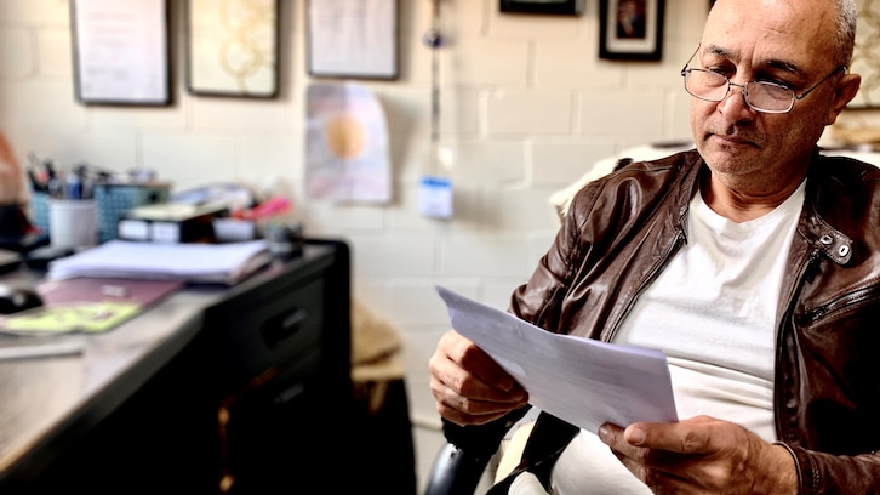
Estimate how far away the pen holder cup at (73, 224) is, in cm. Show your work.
Opposite edges: (73, 199), (73, 249)
Real size ~ 11.5 cm
Apparent size = 249 - 199 = 50 px
Focal length ~ 760 px
Distance = focal length * real size / apparent size = 760 * 11.5 / 50 = 174.8 cm
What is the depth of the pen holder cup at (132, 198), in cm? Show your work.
Opposite edges: (93, 196), (169, 196)
Real size ~ 17.9 cm
Apparent size = 169 - 93 = 76 px
Distance = focal length * real size / apparent size = 760 * 17.9 / 76 = 179.0 cm
